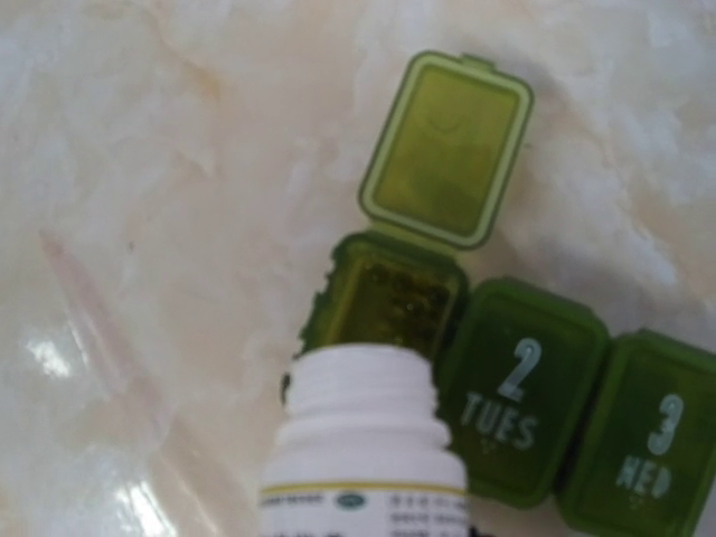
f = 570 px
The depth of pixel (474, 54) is 0.141m.
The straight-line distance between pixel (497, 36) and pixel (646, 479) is 0.111m.
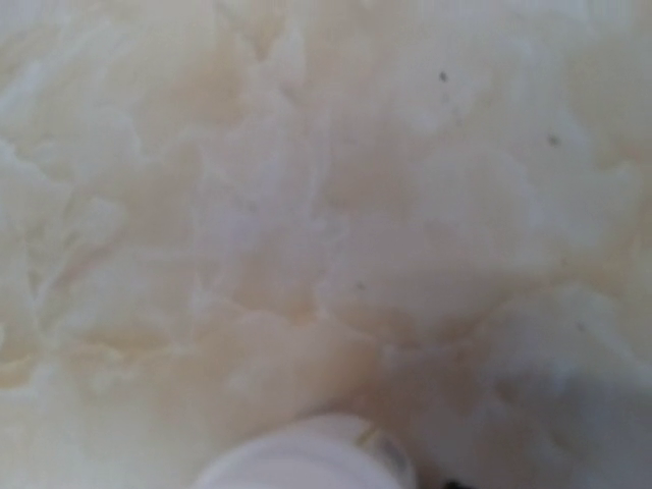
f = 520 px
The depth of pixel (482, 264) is 0.106m.
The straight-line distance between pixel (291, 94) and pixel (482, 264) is 0.060m.
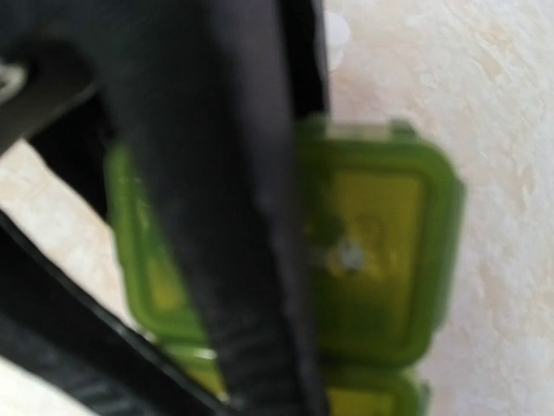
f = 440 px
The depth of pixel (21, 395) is 0.200m.
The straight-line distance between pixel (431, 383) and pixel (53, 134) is 0.254m.
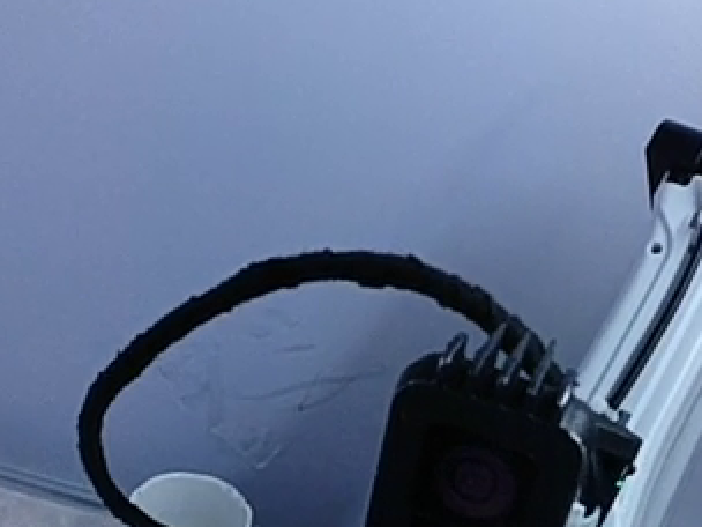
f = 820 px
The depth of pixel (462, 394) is 0.132m.
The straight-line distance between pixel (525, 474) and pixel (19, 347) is 0.654m.
